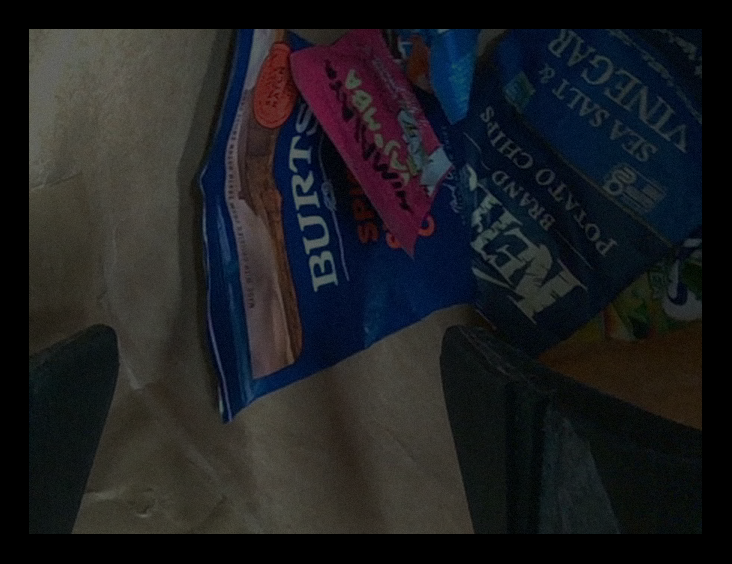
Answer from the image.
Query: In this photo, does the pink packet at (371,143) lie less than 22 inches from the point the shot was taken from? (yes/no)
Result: Yes
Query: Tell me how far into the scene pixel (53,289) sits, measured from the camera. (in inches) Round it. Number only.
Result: 6
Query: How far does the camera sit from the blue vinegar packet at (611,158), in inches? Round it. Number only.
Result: 12
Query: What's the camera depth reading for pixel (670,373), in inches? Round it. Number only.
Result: 13
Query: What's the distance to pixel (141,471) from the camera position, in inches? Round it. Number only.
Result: 7
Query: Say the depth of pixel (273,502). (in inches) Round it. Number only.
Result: 8
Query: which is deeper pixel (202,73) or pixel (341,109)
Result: pixel (341,109)
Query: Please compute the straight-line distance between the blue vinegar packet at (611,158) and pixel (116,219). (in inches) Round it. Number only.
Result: 10
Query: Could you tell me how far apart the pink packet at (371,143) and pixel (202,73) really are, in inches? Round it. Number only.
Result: 3
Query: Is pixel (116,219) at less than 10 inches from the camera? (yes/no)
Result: Yes
